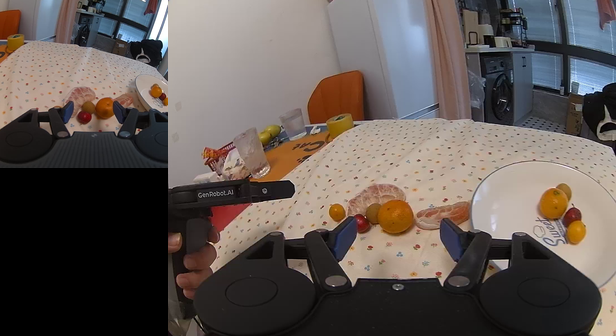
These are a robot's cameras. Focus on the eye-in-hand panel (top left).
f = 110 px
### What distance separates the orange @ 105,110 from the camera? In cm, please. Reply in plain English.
I'd estimate 18.9 cm.

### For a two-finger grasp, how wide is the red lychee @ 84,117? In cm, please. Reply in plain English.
I'd say 2.5 cm.

